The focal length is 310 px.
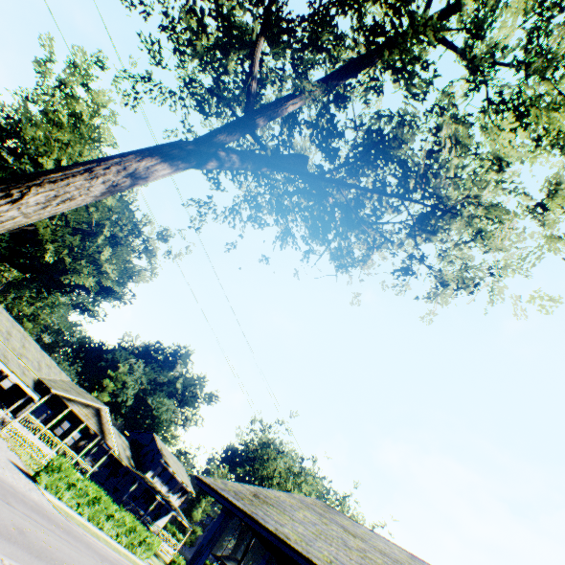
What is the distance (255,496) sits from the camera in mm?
6753

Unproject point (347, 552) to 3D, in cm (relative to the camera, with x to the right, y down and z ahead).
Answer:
(125, 516, 578)

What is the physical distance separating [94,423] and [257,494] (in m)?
34.3

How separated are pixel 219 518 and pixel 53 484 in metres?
23.9

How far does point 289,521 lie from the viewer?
6.05 meters

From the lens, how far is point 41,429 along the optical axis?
108 feet

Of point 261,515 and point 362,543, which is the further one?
point 362,543

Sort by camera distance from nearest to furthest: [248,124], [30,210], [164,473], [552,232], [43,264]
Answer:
[30,210]
[248,124]
[552,232]
[164,473]
[43,264]

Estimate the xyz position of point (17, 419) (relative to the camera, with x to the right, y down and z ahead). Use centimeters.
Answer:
(-2390, 1243, 2822)

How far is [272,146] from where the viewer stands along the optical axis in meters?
6.81

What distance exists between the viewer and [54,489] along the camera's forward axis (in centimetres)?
2215

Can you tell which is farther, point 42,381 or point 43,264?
point 43,264

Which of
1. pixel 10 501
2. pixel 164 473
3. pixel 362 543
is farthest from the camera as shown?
pixel 164 473

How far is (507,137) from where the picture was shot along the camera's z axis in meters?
3.68

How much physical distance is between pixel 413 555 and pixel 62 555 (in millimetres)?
15794

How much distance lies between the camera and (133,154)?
436 centimetres

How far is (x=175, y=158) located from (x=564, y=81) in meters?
9.40

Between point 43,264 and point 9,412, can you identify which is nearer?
point 9,412

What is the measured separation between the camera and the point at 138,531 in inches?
1063

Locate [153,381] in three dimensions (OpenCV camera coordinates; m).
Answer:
(-28.09, 21.71, 67.64)

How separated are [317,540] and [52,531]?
18.1 meters

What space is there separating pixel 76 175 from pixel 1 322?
39.0 meters

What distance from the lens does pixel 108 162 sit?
4090mm
